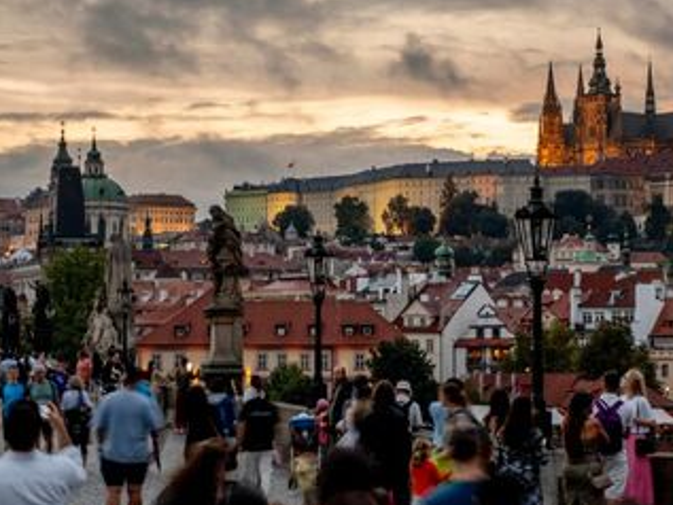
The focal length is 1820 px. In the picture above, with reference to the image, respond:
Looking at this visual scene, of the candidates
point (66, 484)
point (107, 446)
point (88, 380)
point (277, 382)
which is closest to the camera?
point (66, 484)

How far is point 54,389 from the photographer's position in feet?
70.6

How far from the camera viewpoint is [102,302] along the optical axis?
1686 inches

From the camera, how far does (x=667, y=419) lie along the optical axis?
127ft

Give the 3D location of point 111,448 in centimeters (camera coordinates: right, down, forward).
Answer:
(-159, 139, 1311)

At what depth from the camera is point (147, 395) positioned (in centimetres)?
1355

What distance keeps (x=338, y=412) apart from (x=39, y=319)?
2461 centimetres

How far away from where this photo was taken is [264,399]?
49.0 ft

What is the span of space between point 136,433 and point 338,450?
6018mm

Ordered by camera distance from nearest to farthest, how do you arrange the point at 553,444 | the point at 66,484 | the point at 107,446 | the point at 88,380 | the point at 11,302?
the point at 66,484 < the point at 107,446 < the point at 553,444 < the point at 88,380 < the point at 11,302

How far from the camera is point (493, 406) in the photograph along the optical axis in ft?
44.0

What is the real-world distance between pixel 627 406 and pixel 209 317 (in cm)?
1611

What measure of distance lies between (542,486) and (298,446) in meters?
2.06

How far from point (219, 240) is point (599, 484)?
52.6 feet

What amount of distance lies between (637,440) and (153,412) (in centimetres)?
344

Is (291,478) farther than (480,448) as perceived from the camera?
Yes

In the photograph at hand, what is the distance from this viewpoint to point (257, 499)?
6562 millimetres

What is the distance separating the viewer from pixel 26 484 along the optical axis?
7.58m

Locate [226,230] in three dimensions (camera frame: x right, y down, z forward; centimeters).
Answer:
(-162, -33, 2713)

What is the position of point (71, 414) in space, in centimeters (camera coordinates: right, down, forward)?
(-262, 161, 1835)

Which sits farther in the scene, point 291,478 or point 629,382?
point 291,478

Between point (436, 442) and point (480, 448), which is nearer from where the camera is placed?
point (480, 448)

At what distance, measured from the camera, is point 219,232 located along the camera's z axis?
27045mm
